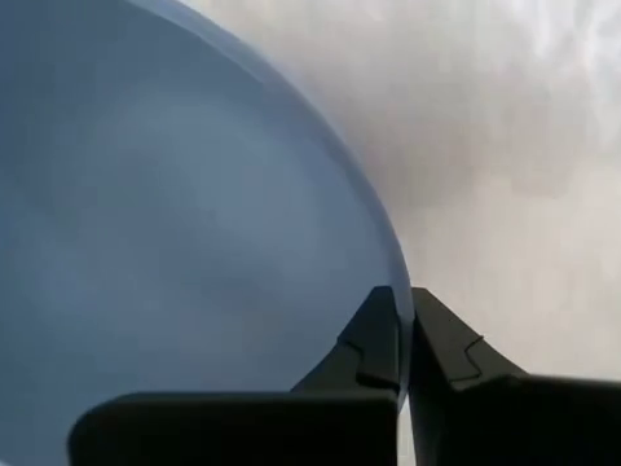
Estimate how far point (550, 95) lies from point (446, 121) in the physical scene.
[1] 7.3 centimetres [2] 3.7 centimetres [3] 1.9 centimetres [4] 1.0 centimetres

[2] 3.7 centimetres

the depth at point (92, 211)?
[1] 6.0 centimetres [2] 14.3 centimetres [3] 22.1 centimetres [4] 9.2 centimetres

[2] 14.3 centimetres

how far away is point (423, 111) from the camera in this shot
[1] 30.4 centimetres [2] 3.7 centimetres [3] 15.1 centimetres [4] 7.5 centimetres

[3] 15.1 centimetres

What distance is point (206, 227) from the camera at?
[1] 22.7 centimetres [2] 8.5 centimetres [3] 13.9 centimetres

[3] 13.9 centimetres

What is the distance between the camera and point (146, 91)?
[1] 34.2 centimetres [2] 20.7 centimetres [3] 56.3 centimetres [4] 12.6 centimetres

[4] 12.6 centimetres

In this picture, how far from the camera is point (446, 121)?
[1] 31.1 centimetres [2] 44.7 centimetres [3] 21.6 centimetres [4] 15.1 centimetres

[4] 15.1 centimetres

